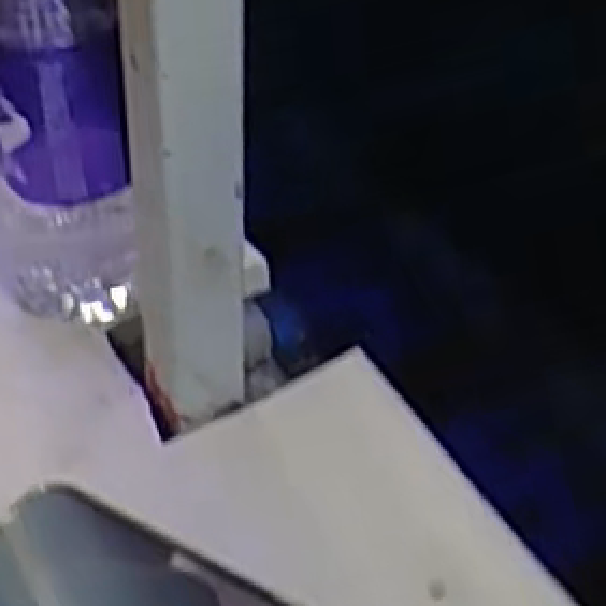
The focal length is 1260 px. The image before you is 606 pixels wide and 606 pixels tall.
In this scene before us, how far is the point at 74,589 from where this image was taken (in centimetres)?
42.1

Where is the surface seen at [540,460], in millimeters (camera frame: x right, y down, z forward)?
(105, 71, 575)

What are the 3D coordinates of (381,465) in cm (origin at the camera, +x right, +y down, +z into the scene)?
(2.8, 6.0, 46.9)

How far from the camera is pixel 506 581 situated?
0.438 m

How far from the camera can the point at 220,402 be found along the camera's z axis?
48.7 cm

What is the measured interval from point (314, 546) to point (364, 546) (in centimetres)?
1.7

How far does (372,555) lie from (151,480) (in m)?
0.085

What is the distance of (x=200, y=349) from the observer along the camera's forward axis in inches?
18.72

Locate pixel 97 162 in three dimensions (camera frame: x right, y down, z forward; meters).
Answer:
(-0.082, -0.056, 0.495)

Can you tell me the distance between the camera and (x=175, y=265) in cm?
44.9

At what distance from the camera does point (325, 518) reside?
450 millimetres

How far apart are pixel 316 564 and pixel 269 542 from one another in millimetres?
18

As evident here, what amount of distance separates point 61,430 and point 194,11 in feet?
0.586

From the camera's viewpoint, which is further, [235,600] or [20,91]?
[20,91]

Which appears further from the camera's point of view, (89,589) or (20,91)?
(20,91)

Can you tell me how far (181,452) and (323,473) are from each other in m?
0.055

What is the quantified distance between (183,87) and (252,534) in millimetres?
157

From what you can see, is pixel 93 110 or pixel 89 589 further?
pixel 93 110

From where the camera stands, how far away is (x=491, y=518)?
45.7cm

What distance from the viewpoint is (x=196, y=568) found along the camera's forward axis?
1.409 feet

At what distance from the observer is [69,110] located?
0.478 m
